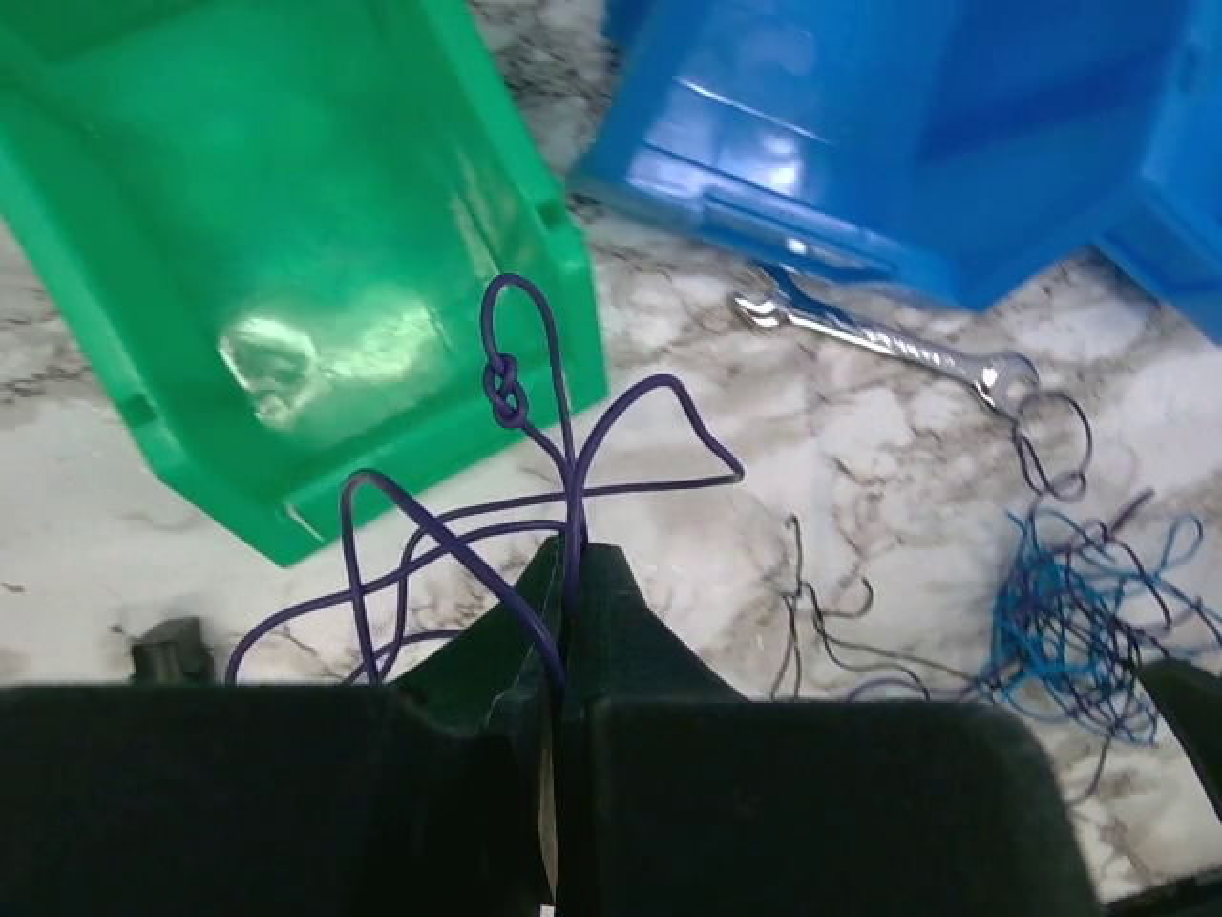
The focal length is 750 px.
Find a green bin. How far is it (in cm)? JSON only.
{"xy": [270, 199], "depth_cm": 24.8}
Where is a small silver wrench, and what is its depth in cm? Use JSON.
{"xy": [999, 377], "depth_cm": 32.6}
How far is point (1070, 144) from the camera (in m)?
0.228
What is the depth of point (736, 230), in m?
0.252
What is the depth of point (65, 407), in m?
0.241
